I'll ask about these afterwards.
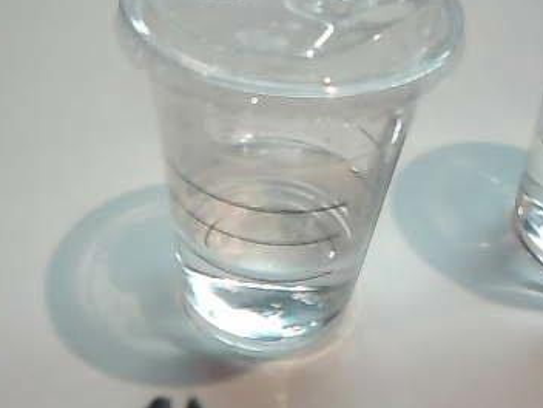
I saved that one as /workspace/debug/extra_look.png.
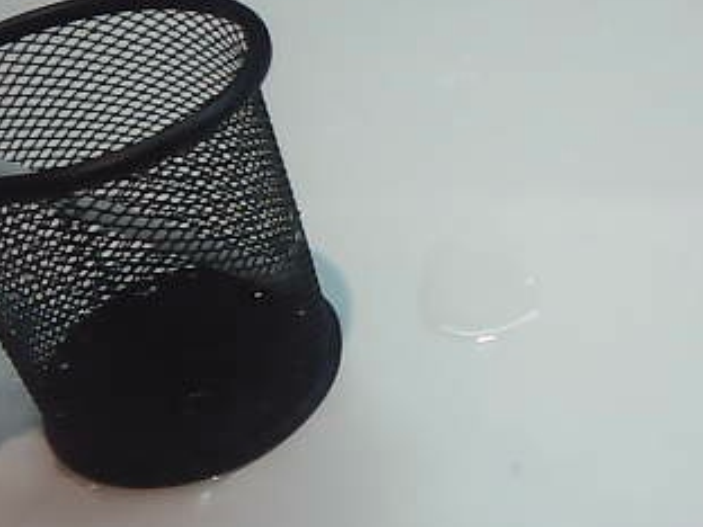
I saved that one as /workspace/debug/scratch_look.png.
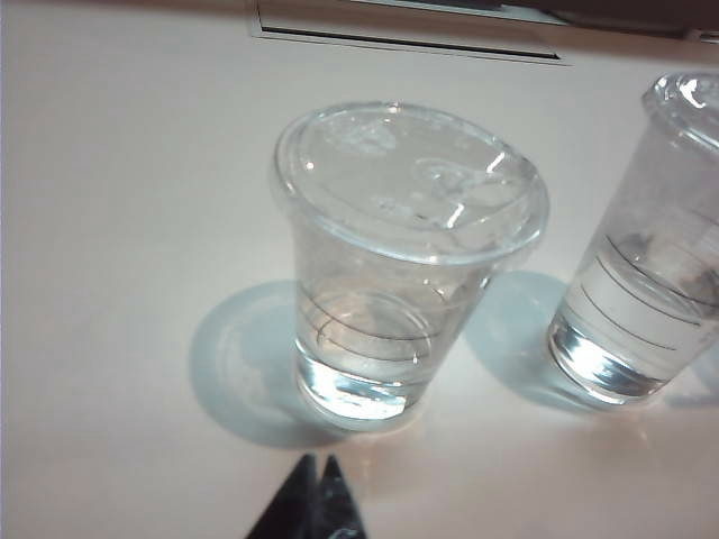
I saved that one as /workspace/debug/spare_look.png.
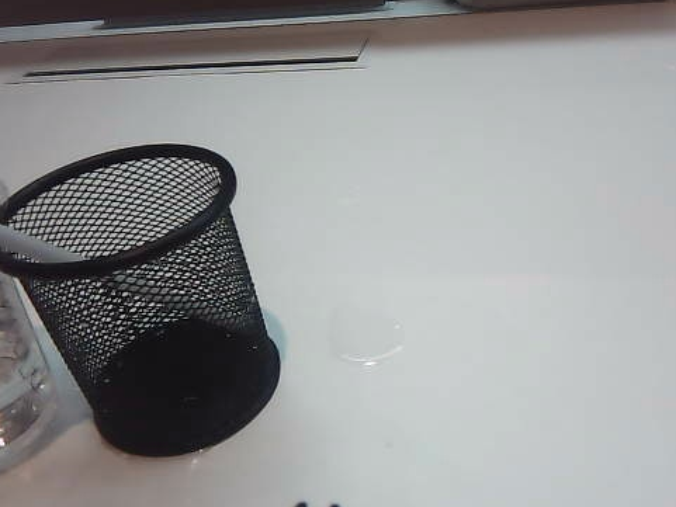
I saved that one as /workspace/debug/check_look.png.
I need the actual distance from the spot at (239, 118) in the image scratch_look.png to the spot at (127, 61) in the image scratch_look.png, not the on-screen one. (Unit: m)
Measured point to point, the spot at (239, 118) in the image scratch_look.png and the spot at (127, 61) in the image scratch_look.png are 0.063 m apart.
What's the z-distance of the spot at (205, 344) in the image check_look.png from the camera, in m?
The estimated depth of the spot at (205, 344) in the image check_look.png from the camera is 0.257 m.
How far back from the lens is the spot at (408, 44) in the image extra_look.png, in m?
The camera is separated from the spot at (408, 44) in the image extra_look.png by 0.185 m.
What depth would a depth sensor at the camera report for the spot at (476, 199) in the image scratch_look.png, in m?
The distance between the camera and the spot at (476, 199) in the image scratch_look.png comes out to 0.346 m.
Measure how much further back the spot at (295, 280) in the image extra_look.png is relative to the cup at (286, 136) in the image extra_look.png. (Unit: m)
The depth of the spot at (295, 280) in the image extra_look.png exceeds that of the cup at (286, 136) in the image extra_look.png by 0.049 m.
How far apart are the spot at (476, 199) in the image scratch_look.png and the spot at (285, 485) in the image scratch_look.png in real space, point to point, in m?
As the crow flies, the spot at (476, 199) in the image scratch_look.png to the spot at (285, 485) in the image scratch_look.png is 0.124 m.
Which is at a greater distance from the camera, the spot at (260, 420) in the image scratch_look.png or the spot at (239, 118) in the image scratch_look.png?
Out of the spot at (260, 420) in the image scratch_look.png and the spot at (239, 118) in the image scratch_look.png, the one further from the camera is the spot at (260, 420) in the image scratch_look.png.
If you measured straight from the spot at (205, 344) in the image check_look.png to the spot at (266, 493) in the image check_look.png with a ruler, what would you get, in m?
A straight line from the spot at (205, 344) in the image check_look.png to the spot at (266, 493) in the image check_look.png would be 0.062 m long.
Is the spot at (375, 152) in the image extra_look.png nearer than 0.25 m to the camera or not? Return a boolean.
true
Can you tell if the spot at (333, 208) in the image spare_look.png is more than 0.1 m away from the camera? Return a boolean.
true
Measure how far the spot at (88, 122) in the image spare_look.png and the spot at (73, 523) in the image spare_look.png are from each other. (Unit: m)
The straight-line distance between the spot at (88, 122) in the image spare_look.png and the spot at (73, 523) in the image spare_look.png is 0.297 m.
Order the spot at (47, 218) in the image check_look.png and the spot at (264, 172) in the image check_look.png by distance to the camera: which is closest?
Between the spot at (47, 218) in the image check_look.png and the spot at (264, 172) in the image check_look.png, the one that comes first in depth is the spot at (47, 218) in the image check_look.png.
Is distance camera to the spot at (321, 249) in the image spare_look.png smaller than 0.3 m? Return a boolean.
true
